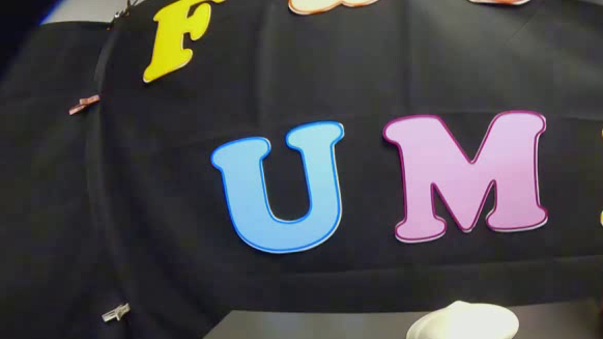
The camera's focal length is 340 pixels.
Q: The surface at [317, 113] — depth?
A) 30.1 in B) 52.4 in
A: A
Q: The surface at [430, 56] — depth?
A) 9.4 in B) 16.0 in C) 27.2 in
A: C
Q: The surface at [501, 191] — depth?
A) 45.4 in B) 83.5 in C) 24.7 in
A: C
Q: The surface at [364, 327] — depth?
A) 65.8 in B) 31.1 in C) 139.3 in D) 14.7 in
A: D
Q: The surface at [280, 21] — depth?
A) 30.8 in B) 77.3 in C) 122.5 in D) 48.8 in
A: A
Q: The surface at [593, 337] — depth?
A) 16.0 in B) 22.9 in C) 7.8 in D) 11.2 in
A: C
